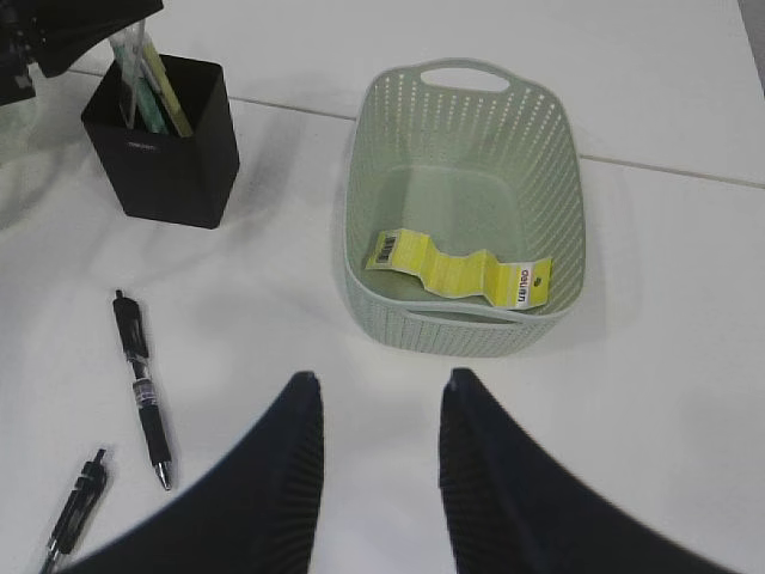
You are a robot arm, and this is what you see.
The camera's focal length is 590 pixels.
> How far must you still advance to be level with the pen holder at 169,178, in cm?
30.8 cm or so.
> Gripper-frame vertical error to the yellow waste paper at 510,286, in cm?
Move the gripper 12.4 cm down.
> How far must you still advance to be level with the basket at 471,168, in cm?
39.5 cm or so.
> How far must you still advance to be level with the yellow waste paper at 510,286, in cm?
29.0 cm or so.
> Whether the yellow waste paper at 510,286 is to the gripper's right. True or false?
true
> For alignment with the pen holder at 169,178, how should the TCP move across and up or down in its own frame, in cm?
The gripper should go 14.3 cm left and 4.5 cm down.
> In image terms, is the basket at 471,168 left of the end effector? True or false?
false
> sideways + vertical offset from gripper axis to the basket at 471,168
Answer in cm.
In the gripper's own frame, pointing the fingers straight at the basket at 471,168 calls for a shift of 8.7 cm right and 6.2 cm down.
